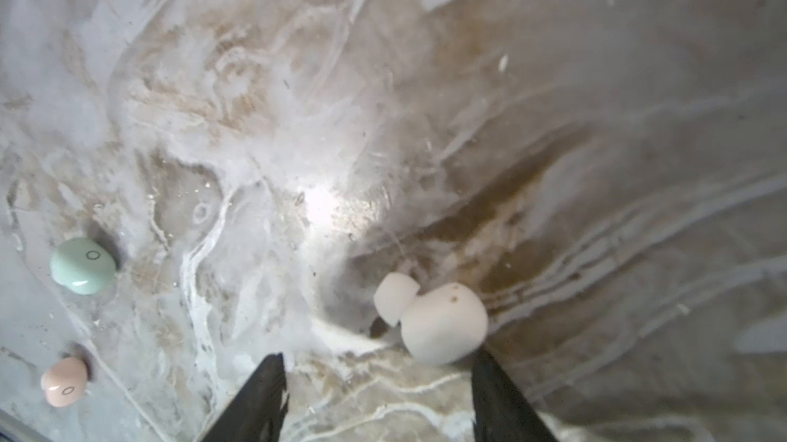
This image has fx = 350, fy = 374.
> Would the claim 'the mint earbud seen at [81, 266] sits to the left of the white earbud seen at [444, 323] from the camera's view' be accurate?
yes
> Which way would a fan aimed from the white earbud seen at [444, 323] at the pink earbud seen at [65, 381] push the air, right or left as seen by the camera?
left
> If a waterline drawn on the image rose steadily from its bottom edge, which of the pink earbud seen at [65, 381] or the mint earbud seen at [81, 266] would it reach last?
the mint earbud
> Which side of centre, right or left, is the only one the mint earbud seen at [81, 266] is absent from?
right
